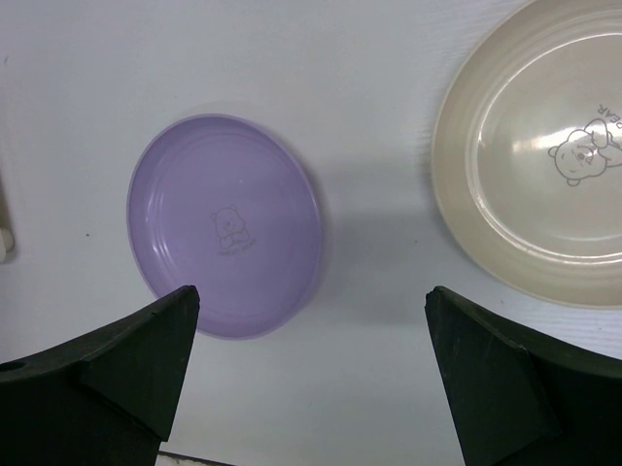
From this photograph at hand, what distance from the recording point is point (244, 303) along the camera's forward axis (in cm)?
35.8

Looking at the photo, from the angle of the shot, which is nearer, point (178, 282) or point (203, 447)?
point (178, 282)

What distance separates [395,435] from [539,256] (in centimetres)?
19.7

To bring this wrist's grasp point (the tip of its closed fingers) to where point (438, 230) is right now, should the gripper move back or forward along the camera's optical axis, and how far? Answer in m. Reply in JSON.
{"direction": "forward", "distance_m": 0.141}

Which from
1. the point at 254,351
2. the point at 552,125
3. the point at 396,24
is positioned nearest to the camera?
the point at 552,125

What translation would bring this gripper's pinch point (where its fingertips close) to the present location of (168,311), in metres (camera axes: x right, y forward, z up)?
(-0.044, -0.030, -0.001)

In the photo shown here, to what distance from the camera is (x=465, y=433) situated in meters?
0.112

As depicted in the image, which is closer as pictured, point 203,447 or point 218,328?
point 218,328

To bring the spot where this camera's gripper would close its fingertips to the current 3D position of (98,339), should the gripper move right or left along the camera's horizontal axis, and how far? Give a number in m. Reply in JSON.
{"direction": "left", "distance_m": 0.050}

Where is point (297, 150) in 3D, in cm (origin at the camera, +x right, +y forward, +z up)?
(-1.7, 31.7, 7.2)

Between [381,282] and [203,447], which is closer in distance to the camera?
[381,282]

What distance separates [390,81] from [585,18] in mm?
121

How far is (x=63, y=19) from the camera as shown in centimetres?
37.8

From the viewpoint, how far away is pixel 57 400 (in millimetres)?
68

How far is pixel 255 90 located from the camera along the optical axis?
32.0 cm

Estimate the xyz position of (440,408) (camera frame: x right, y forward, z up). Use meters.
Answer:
(0.102, 0.316, -0.142)

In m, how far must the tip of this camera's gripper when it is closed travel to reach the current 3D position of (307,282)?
0.169

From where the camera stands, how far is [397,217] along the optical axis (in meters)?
0.299

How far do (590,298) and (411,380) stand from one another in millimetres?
147

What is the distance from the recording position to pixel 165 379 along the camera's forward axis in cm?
11.5

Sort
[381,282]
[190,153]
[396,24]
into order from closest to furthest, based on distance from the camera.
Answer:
[396,24], [381,282], [190,153]

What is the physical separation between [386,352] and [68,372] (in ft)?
0.925

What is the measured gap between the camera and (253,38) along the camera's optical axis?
312mm

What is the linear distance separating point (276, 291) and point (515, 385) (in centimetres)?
27.0

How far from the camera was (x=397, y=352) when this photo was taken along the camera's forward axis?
0.320 metres

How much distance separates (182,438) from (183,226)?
249 millimetres

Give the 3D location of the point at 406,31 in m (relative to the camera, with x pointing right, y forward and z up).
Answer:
(0.063, 0.271, 0.148)
